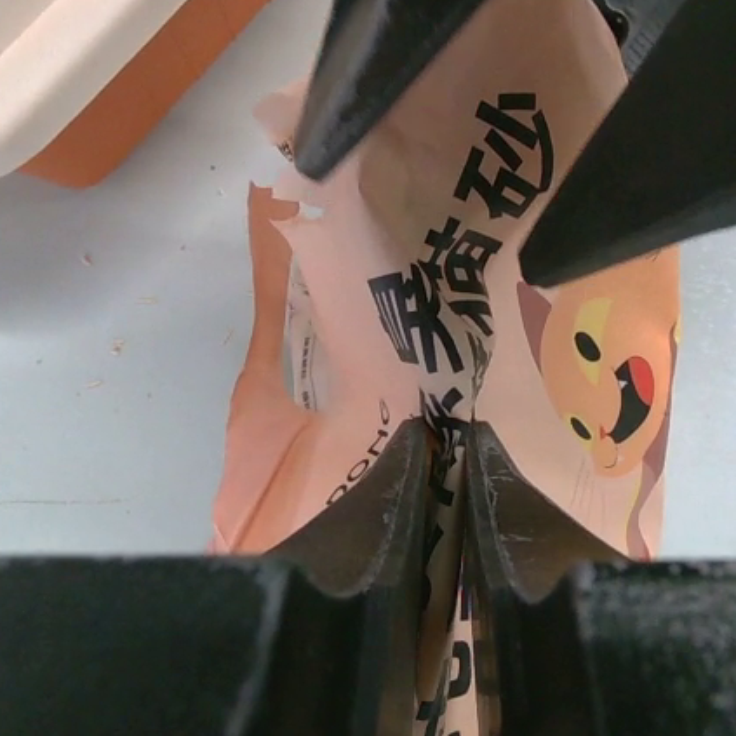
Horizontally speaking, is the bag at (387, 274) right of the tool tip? No
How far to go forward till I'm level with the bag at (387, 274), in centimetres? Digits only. 2.0
